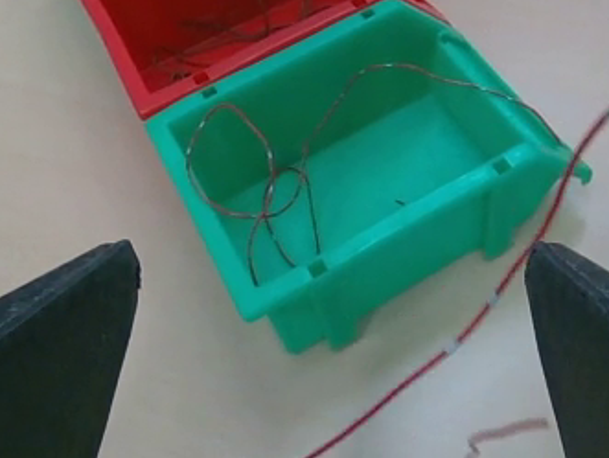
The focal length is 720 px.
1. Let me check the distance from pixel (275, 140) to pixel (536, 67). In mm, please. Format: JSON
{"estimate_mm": 165}
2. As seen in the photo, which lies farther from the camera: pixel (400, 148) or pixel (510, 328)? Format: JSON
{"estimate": "pixel (400, 148)"}
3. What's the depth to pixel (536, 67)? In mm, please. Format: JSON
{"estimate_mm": 417}
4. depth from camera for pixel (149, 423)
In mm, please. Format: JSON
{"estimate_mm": 354}
